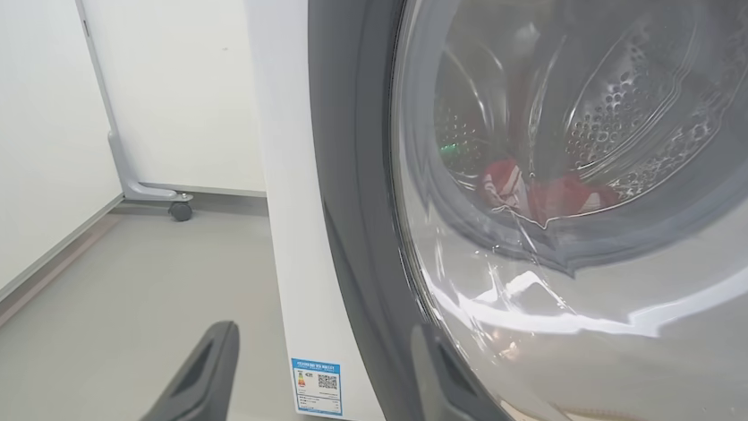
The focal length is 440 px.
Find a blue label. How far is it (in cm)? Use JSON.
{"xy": [317, 387], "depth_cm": 57.2}
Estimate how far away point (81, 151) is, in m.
0.962
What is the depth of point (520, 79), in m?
0.382
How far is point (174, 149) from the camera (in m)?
1.043
